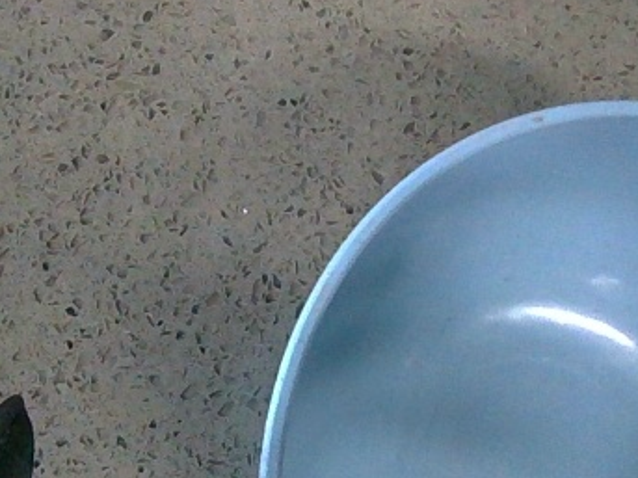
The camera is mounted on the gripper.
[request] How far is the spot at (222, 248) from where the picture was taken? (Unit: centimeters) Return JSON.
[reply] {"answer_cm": 16.7}
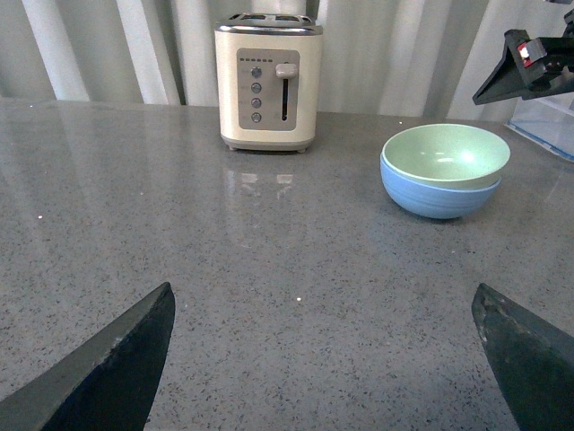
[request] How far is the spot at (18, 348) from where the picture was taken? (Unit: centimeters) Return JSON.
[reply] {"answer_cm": 25.0}
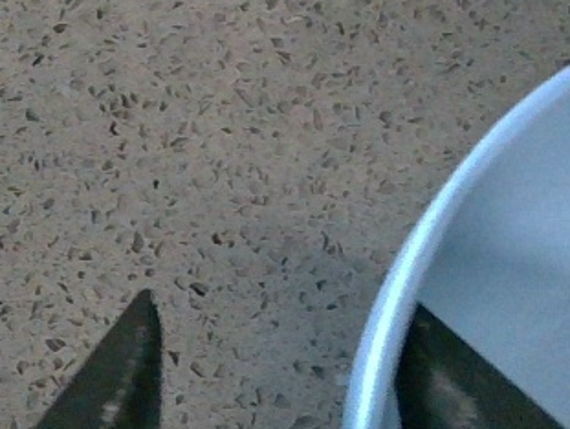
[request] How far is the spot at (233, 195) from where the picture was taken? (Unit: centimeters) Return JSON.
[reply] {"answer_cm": 14.3}
